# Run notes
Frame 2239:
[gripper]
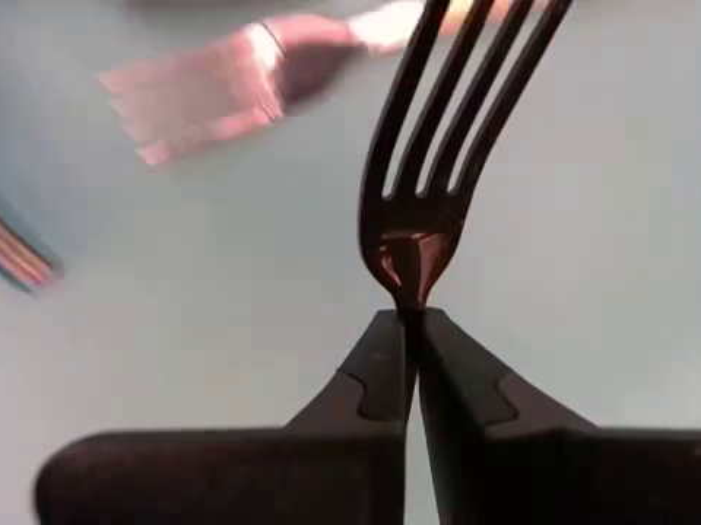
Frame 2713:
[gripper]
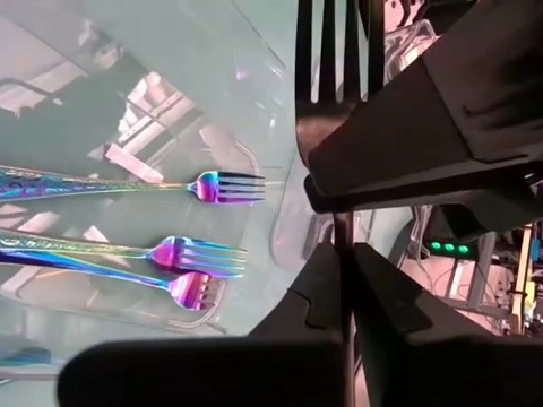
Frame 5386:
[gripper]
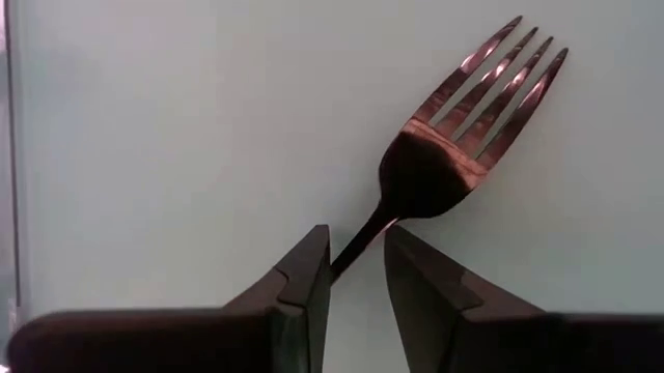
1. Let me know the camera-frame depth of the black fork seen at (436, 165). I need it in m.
Roughly 0.096 metres.
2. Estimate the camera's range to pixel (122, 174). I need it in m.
Roughly 0.139 metres.
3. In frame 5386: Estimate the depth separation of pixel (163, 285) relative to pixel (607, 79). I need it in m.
Roughly 0.038 metres.
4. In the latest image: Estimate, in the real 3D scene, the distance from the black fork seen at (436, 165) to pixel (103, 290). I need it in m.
Roughly 0.146 metres.
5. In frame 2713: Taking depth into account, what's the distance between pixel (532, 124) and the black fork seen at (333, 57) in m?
Roughly 0.056 metres.
